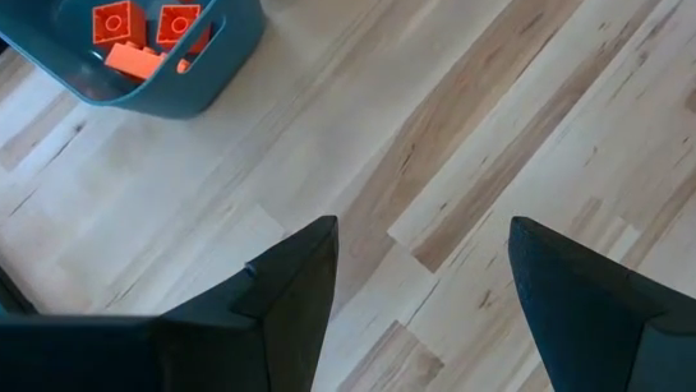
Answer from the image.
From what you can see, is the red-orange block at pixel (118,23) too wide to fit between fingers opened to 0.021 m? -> Yes.
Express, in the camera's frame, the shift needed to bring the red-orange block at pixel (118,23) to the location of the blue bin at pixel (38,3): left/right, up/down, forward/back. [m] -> 0.077 left, 0.022 up, 0.014 forward
